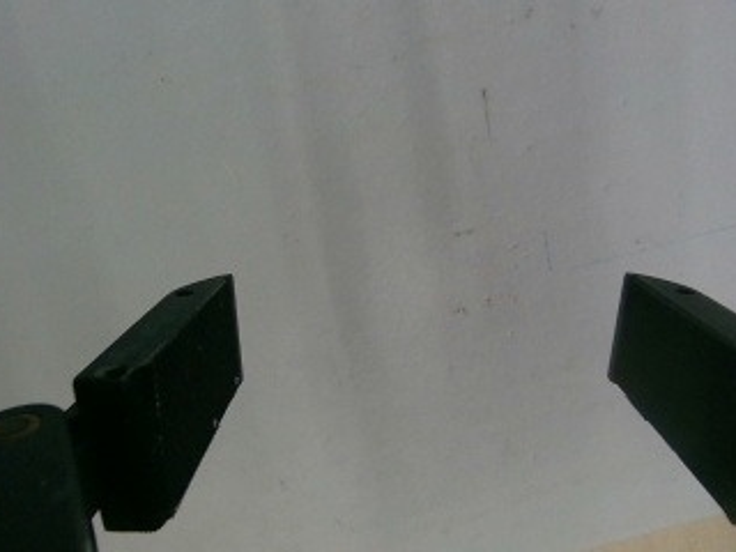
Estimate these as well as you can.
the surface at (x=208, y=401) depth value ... 3.4 inches
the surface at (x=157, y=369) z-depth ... 2.7 inches
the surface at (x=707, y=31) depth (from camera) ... 6.3 inches
